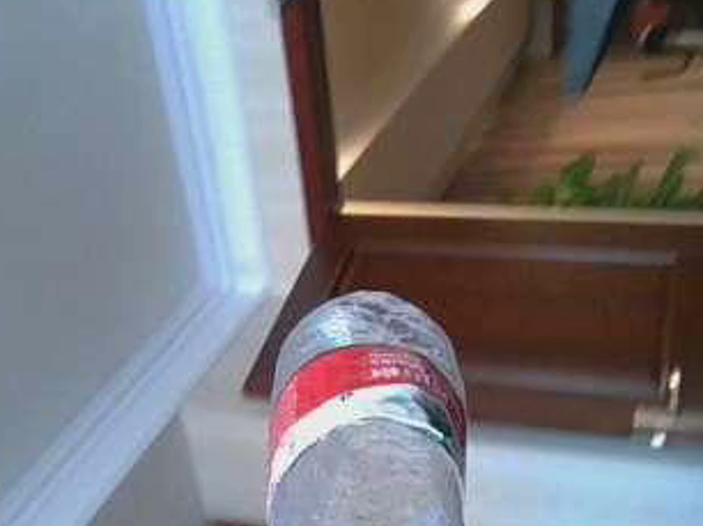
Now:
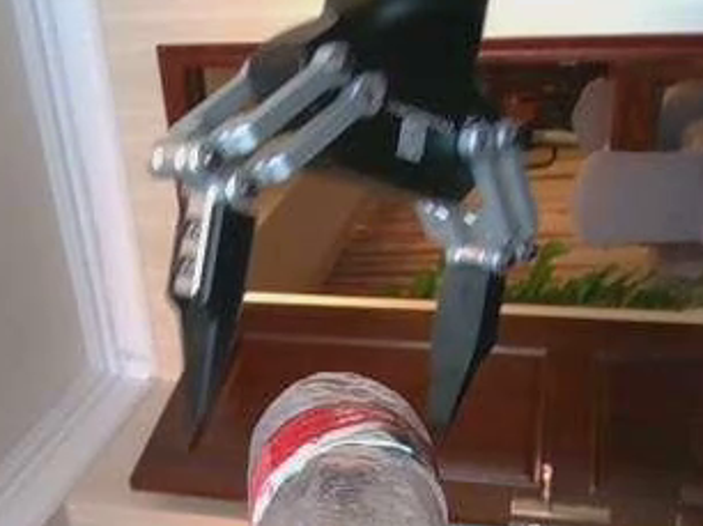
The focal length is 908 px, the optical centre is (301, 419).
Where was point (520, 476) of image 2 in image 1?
[645, 386]
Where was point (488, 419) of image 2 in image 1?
[611, 329]
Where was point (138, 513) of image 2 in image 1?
[251, 422]
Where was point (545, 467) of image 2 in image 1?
[673, 377]
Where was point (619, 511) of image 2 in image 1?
out of view
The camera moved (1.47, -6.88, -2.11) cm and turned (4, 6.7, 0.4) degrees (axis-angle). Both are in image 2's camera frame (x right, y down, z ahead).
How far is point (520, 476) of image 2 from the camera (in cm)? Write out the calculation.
Same point in image 1: (645, 386)
Lens distortion: small
Without the rotation = (645, 386) rotated by (-4, -6.7, -0.4) degrees = (528, 448)
Parallax in y = 448 - 476 = -28 px
Pixels from centre = 448 - 419 = 29 px
Depth = (focal length × move down - pixels from centre × move ahead) / parallax = (908 × (-6.88) - 29 × (-2.11)) / (-28) = (-6247.04 - (-61.19)) / (-28) = -6185.85 / (-28) = 220.9 cm
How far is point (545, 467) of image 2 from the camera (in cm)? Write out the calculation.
Same point in image 1: (673, 377)
Lens distortion: small
Without the rotation = (673, 377) rotated by (-4, -6.7, -0.4) degrees = (554, 439)
Parallax in y = 439 - 467 = -28 px
Pixels from centre = 439 - 419 = 20 px
Depth = (focal length × move down - pixels from centre × move ahead) / parallax = (908 × (-6.88) - 20 × (-2.11)) / (-28) = (-6247.04 - (-42.2)) / (-28) = -6204.84 / (-28) = 221.6 cm
